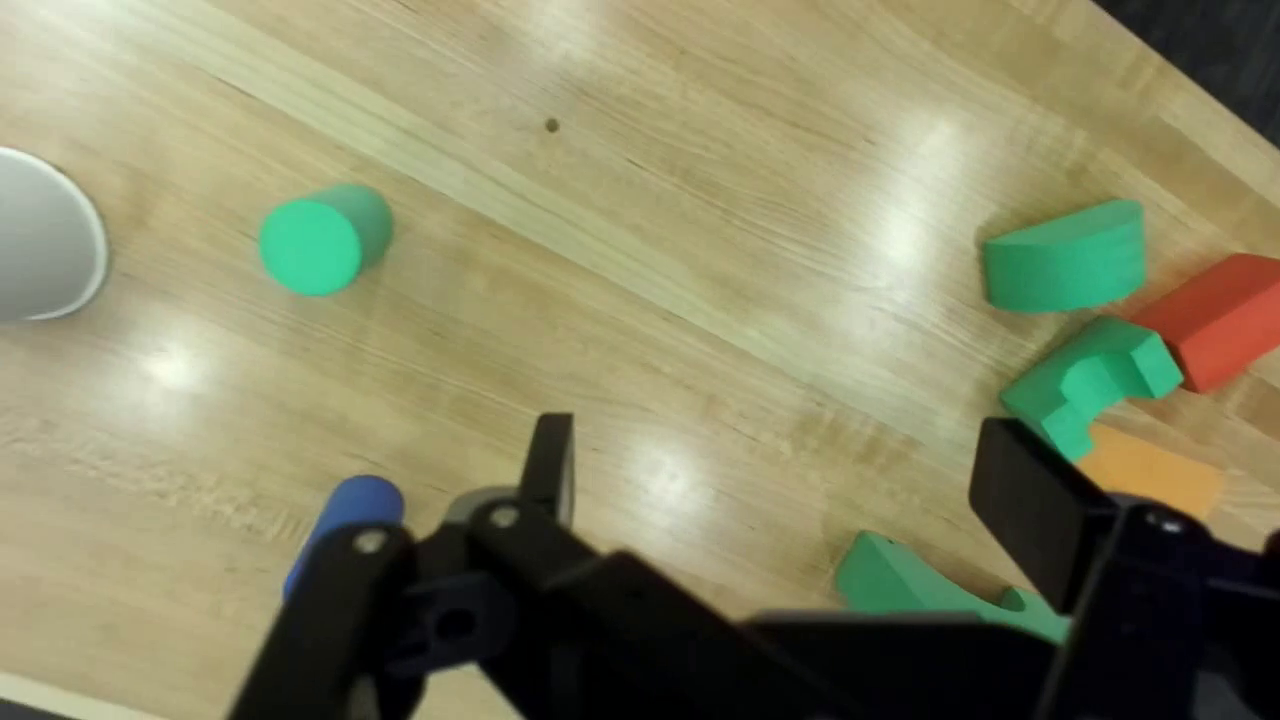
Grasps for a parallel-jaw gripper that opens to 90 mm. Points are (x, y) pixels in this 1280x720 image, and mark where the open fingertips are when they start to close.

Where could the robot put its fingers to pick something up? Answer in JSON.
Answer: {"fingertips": [[1052, 179], [1053, 333]]}

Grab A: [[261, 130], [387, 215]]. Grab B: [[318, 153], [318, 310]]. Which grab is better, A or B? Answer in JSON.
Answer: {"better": "B", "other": "slips"}

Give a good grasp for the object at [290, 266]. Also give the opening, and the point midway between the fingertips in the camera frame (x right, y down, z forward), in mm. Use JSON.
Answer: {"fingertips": [[287, 171], [373, 297]], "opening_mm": 59, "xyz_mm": [-127, -51, 303]}

